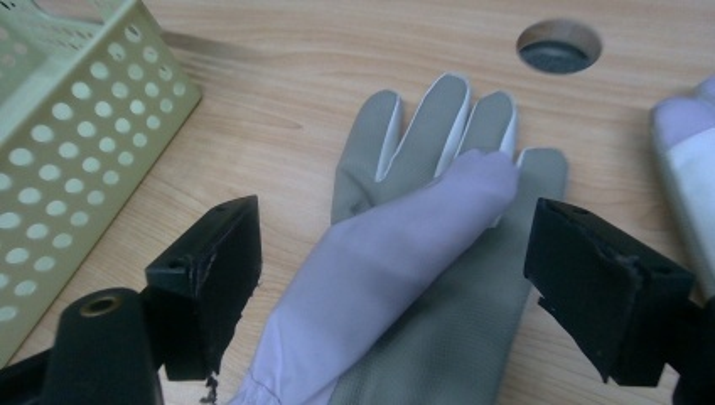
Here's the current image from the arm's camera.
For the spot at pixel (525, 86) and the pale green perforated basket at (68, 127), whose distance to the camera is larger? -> The spot at pixel (525, 86) is farther.
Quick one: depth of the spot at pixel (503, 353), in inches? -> Depth: 5.6 inches.
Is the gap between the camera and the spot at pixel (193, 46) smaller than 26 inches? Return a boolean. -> true
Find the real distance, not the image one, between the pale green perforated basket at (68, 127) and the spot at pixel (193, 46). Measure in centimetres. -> That's roughly 14.6 centimetres.
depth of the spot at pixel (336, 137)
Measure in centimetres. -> 23.7 centimetres or so.
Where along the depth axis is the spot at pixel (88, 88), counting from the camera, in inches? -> Maybe 7.8 inches.
